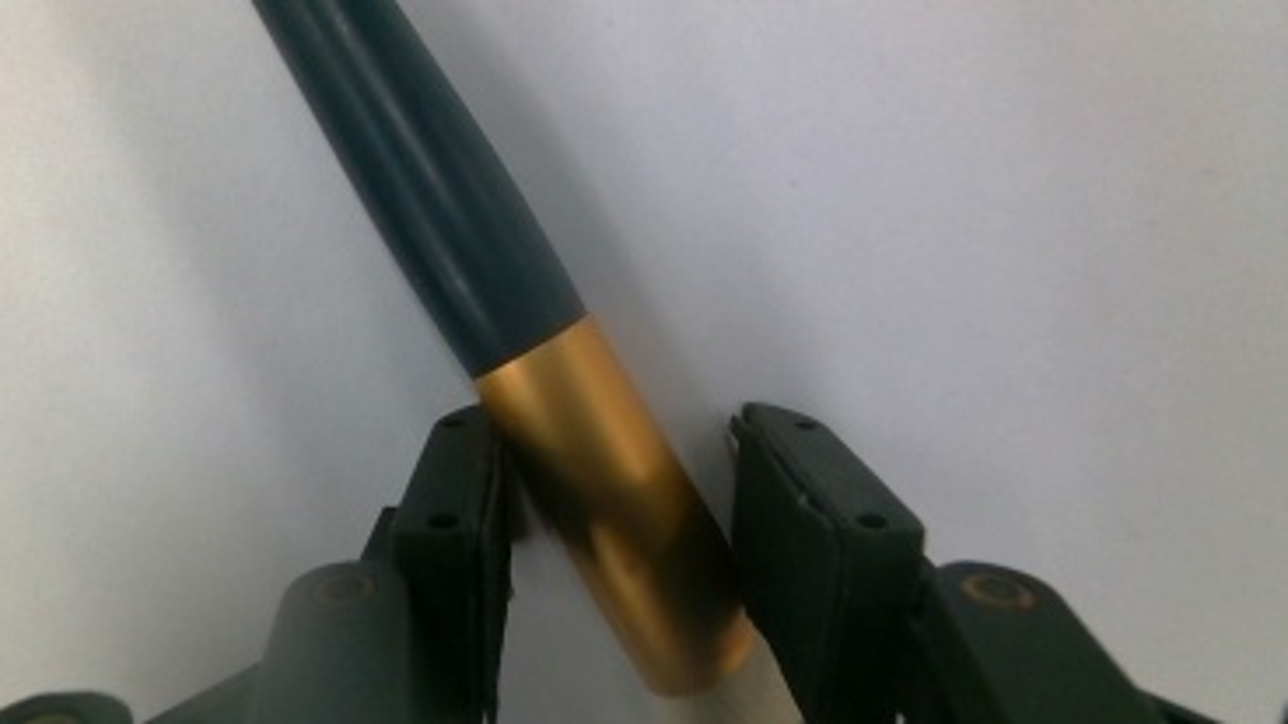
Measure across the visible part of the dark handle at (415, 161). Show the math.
Physical span ≈ 1.4 cm
Edges: (357, 195), (475, 127)
Apparent span = √((475 − 357)² + (195 − 127)²) = 136 px
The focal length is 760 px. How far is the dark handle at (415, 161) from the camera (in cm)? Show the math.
Distance = focal length × physical span ÷ apparent span = 760 × 1.4 ÷ 136 = 7.8 cm
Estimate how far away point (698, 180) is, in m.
0.098
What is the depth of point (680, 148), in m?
0.097
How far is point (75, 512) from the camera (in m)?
0.112
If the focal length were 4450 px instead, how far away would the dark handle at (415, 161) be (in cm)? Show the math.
Distance = focal length × physical span ÷ apparent span = 4450 × 1.4 ÷ 136 = 45.8 cm
